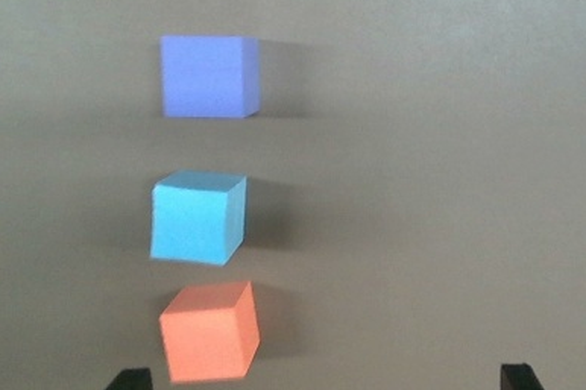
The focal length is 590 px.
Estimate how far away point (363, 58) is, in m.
0.486
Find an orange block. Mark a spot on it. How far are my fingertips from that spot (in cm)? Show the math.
Where the fingertips would meet: at (327, 375), depth ≈ 16.4 cm
Orange block: at (208, 325), depth ≈ 47.3 cm
Ahead = object depth - fingertip depth = 47.3 - 16.4 = 30.9 cm
Right of the fingertips ≈ -11.7 cm
Down from the fingertips ≈ 7.3 cm
Distance = √(ahead² + right² + down²) = √(30.9² + (-11.7)² + 7.3²) = 33.8 cm
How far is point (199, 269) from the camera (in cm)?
52.5
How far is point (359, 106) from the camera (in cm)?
49.4
